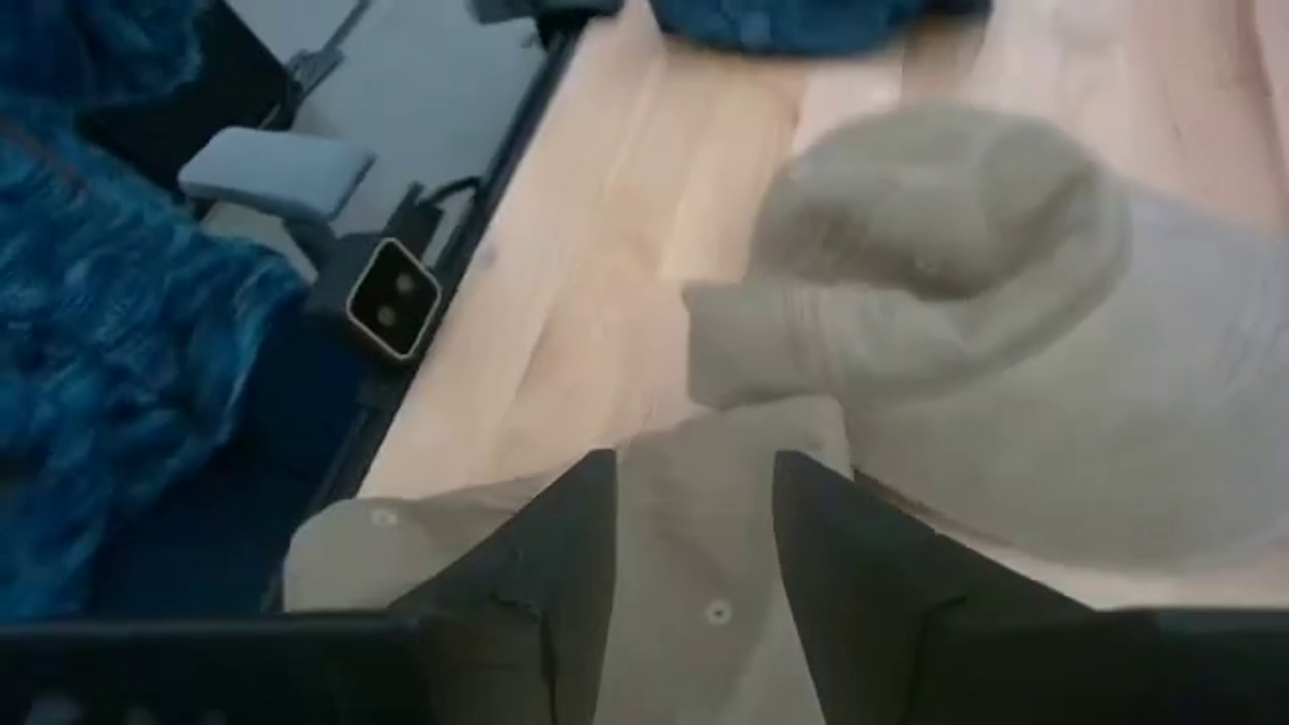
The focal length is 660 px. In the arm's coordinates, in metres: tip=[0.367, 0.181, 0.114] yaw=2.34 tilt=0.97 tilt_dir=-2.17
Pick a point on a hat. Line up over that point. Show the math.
Hat: pixel (1032, 319)
Spot straight below the gripper: (783, 626)
Gap right in the picture ≈ 0.084 m
Gap up in the picture ≈ 0.068 m
Picture right, in the arm's axes = (cos(yaw), sin(yaw)) = (cos(2.34), sin(2.34)) = (-0.696, 0.718)
Picture up, in the arm's axes = (-sin(yaw), cos(yaw)) = (-0.718, -0.696)
Move = gap right × picture right + gap up × picture up = 0.084 × (-0.696, 0.718) + 0.068 × (-0.718, -0.696) = (-0.107, 0.013) m
Target = tip + move = (0.367, 0.181) + (-0.107, 0.013) = (0.260, 0.194) m
Distance to move = √((-0.107)² + 0.013²) = 0.108 m
Lined up before the move (within 0.02 m)? 0.108 ≥ 0.02, so no
